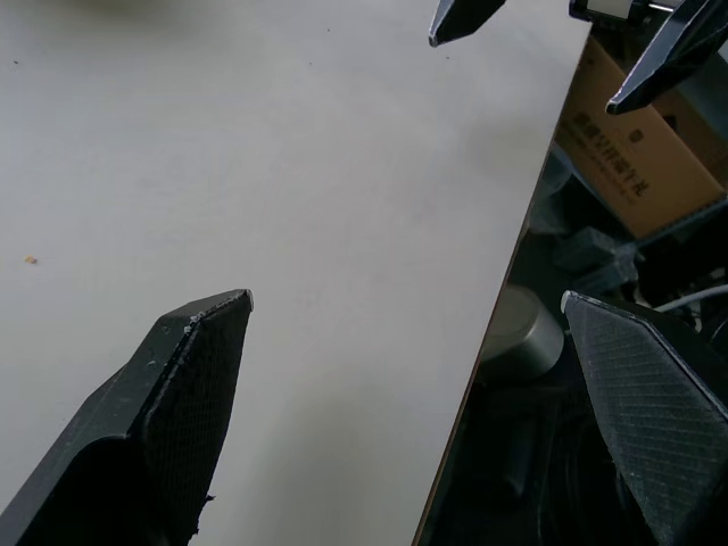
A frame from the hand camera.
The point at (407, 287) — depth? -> around 17.3 cm
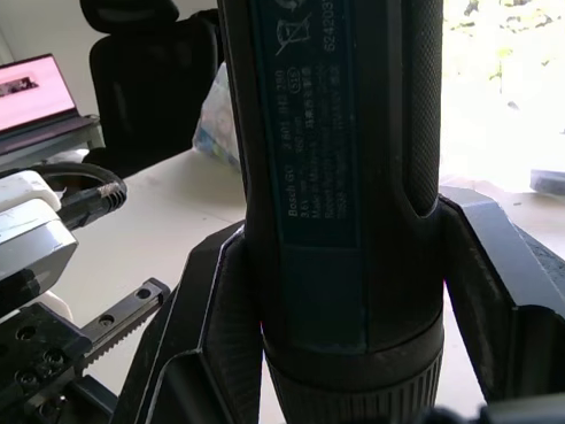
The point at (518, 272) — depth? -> around 6.1 cm
